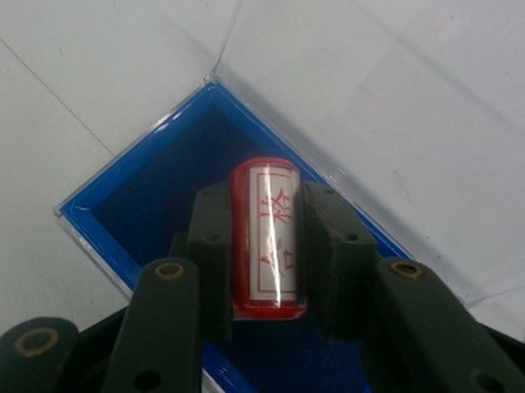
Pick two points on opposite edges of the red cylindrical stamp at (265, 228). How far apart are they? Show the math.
True size ~ 4.0 cm
Endpoints: (263, 158), (269, 318)
Size in the image = sqrt((269 - 263)**2 + (318 - 158)**2) = 160 px
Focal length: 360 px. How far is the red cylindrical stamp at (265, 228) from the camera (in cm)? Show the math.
Distance = focal length * true size / size in the image = 360 * 4.0 / 160 = 9.0 cm
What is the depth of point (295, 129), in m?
0.169
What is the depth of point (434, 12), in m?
0.193
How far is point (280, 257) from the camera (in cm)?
8.6
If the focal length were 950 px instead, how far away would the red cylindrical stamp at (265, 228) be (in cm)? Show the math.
Distance = focal length * true size / size in the image = 950 * 4.0 / 160 = 23.8 cm
